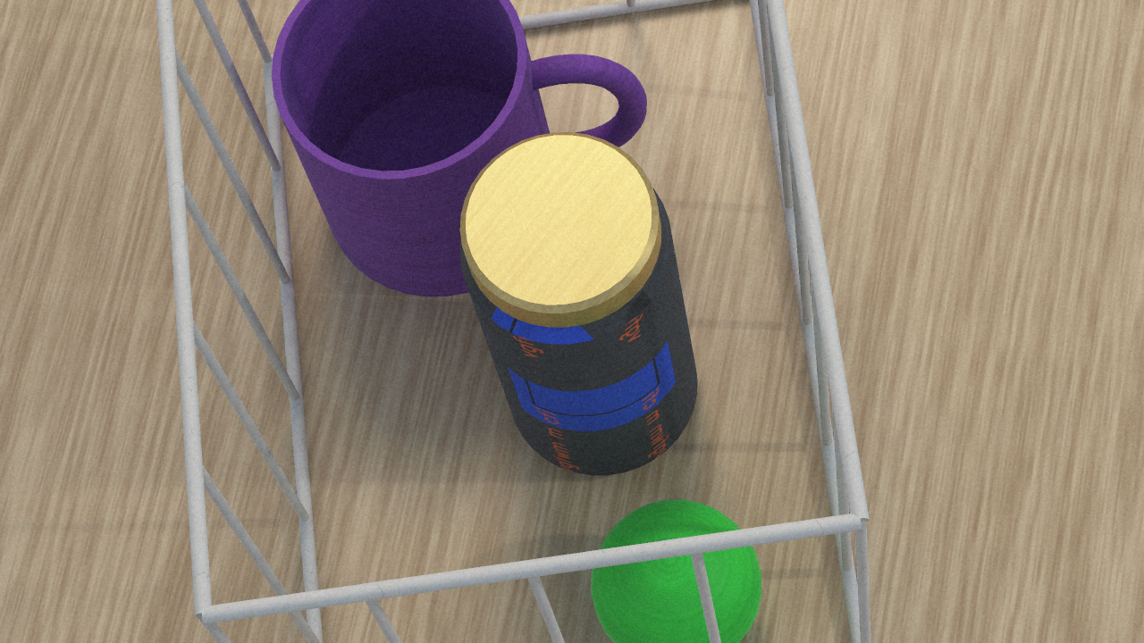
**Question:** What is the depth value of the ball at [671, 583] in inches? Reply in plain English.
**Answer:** Along the camera's viewing axis, the ball at [671, 583] is 36.0 inches out.

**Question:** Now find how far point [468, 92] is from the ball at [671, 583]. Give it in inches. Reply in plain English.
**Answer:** From the ball at [671, 583] to point [468, 92] it is 9.0 inches.

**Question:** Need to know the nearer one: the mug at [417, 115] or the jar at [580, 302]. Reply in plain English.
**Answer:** When the mug at [417, 115] and the jar at [580, 302] are compared by distance to the camera, the closer is the jar.

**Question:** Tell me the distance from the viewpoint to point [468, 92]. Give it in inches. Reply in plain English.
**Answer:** The distance between the lens and point [468, 92] is 41.4 inches.

